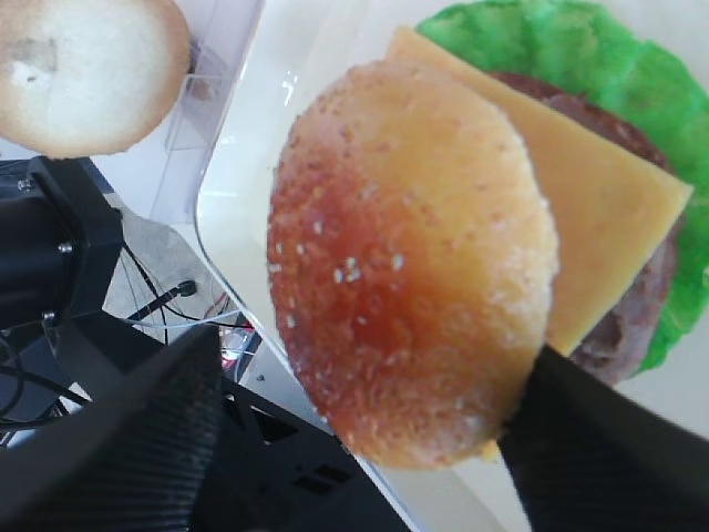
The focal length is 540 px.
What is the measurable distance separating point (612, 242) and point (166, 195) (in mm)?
224

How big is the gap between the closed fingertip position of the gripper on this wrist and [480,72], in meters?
0.077

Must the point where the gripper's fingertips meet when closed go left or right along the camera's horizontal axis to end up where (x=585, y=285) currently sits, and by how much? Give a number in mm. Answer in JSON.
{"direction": "right", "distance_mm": 53}

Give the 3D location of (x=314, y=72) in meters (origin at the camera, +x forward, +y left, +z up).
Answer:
(0.233, 0.019, 0.076)

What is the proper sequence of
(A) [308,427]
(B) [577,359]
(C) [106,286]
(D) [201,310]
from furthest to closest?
1. (D) [201,310]
2. (A) [308,427]
3. (C) [106,286]
4. (B) [577,359]

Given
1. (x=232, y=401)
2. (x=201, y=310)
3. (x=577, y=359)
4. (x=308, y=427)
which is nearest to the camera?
(x=577, y=359)

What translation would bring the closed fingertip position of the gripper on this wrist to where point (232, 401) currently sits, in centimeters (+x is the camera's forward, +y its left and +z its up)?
(38.5, 11.7, -11.8)

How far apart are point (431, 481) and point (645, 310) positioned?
0.426ft

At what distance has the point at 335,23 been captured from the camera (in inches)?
8.74

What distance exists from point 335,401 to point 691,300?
9.4 centimetres

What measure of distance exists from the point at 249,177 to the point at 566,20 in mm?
164

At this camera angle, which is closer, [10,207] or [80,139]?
[80,139]

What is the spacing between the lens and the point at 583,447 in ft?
0.258

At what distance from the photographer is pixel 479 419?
0.101 meters

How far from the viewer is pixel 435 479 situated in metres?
0.221

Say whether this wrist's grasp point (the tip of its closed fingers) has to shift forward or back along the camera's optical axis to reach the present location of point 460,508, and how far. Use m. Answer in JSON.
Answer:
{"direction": "forward", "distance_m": 0.093}

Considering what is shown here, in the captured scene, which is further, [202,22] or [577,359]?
[202,22]

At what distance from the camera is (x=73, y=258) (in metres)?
0.400

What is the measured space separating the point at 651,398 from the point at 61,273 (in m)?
0.392

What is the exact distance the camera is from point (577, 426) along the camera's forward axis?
81 millimetres

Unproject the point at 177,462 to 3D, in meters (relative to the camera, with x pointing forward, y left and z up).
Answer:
(0.096, 0.032, -0.038)

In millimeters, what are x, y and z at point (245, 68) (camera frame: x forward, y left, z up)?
(229, 47, 76)

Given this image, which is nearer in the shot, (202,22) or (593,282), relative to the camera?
(593,282)

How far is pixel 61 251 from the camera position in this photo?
15.59 inches

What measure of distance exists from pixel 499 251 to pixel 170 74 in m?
0.234

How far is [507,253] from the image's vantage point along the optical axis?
3.66 inches

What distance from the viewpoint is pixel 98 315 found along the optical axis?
0.449m
